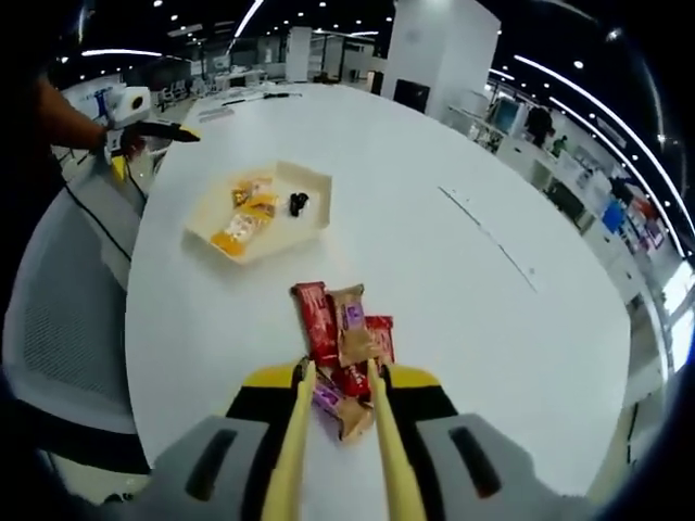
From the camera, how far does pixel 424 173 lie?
1.541ft

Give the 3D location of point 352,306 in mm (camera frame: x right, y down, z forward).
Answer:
(8, 38, 214)

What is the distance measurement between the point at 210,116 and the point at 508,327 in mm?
1119

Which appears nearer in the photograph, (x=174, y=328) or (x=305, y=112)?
(x=174, y=328)

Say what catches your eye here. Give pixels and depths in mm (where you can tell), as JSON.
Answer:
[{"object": "grey mesh chair", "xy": [54, 315]}, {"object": "cream hexagonal tray", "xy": [316, 220], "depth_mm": 303}]

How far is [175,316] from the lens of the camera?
197 mm

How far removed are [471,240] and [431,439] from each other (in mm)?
357

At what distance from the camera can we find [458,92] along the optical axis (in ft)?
6.474

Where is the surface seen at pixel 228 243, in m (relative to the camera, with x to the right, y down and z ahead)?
(-0.137, -0.028, 0.249)

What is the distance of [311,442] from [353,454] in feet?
0.122

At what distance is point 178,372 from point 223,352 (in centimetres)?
5.6

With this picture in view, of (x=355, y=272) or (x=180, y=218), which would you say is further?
(x=180, y=218)

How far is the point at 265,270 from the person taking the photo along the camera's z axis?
0.251 metres

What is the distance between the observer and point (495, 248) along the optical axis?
33.8 centimetres

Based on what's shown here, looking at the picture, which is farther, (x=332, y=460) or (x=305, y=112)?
(x=305, y=112)

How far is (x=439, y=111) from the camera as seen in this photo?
215.2 cm

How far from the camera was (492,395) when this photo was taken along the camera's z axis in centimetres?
18.2

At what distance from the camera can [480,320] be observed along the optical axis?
0.243 meters
